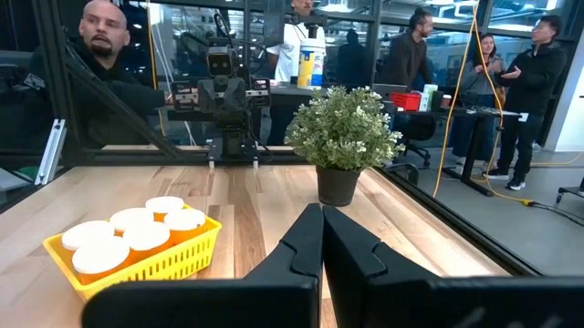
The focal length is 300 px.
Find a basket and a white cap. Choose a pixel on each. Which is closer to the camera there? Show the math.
Basket: at (406, 100), depth ≈ 248.4 cm
White cap: at (98, 256), depth ≈ 27.4 cm
Comparison: 27.4 < 248.4
Closer to the camera: white cap
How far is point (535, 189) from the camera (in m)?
2.906
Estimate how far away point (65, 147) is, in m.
0.653
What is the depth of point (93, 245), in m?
0.287
